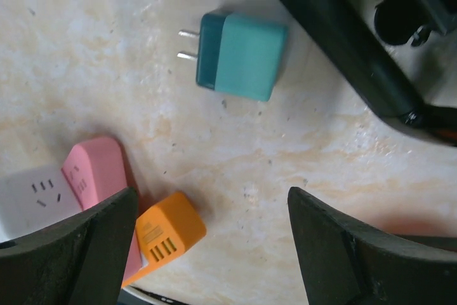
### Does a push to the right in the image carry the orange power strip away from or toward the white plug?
Away from

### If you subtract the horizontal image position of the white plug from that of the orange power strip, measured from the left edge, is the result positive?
Yes

